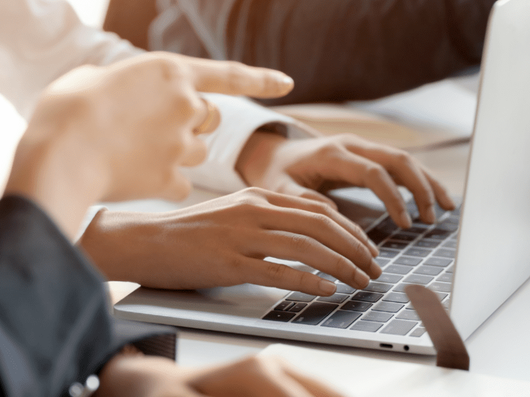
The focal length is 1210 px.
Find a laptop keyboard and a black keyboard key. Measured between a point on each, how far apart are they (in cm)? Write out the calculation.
Laptop keyboard: pixel (388, 290), depth ≈ 78.1 cm
Black keyboard key: pixel (314, 313), depth ≈ 74.7 cm
Gap in the image plane ≈ 4.9 cm
Depth gap = 78.1 − 74.7 = 3.4 cm
Straight-line distance = √(gap in the image plane² + depth gap²) = √(4.9² + 3.4²) = 6.0 cm
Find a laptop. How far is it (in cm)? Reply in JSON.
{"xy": [497, 189], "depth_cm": 71.9}
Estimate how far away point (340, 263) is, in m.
0.762
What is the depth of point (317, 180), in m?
0.964
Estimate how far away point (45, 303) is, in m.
0.562
